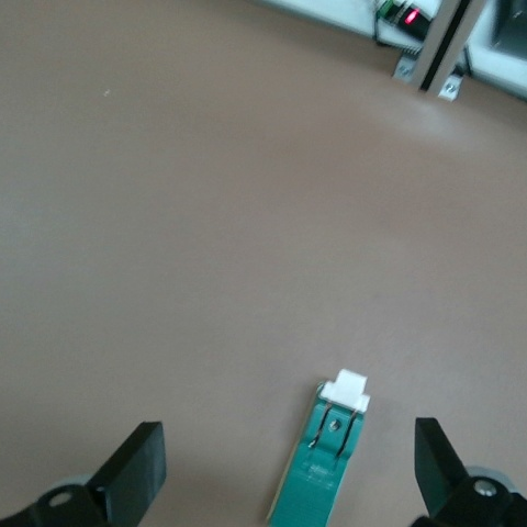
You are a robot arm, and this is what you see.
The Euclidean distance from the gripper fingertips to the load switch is 200 mm.
